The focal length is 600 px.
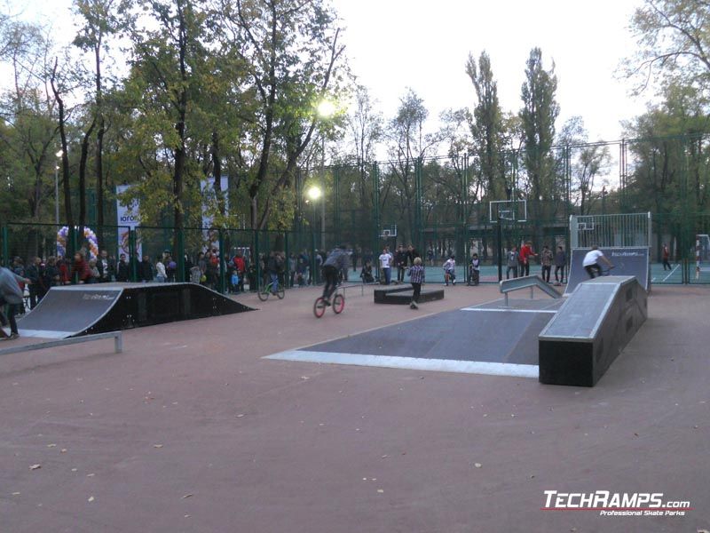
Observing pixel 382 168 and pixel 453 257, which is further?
pixel 382 168

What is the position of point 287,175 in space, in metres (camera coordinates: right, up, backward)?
(-2.90, 3.89, -25.47)

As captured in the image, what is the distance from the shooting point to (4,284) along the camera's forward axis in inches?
452

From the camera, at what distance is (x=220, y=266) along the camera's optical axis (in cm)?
2255

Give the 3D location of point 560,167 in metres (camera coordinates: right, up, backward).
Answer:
(10.08, 4.85, -29.20)

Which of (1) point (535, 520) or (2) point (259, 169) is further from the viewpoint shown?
(2) point (259, 169)

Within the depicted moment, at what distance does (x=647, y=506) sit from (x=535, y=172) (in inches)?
1114

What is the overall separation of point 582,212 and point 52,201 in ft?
124

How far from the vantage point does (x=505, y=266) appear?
117ft

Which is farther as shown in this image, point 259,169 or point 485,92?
point 485,92

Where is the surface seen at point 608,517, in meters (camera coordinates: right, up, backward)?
(1.62, -1.60, -3.80)

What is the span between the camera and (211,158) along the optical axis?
2867 centimetres

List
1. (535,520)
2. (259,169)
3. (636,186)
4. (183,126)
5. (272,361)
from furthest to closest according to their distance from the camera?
(636,186) > (259,169) > (183,126) > (272,361) > (535,520)

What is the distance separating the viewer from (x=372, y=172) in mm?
31953

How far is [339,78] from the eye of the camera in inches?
976

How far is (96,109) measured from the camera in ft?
62.2

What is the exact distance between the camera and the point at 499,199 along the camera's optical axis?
38062 millimetres

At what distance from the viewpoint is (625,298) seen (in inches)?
393

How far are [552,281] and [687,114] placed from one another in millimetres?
17602

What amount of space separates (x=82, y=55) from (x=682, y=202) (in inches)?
914

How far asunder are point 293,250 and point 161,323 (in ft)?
44.2

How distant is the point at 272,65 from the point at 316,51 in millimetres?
2136

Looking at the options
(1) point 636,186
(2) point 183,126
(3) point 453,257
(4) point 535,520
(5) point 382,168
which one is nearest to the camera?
(4) point 535,520
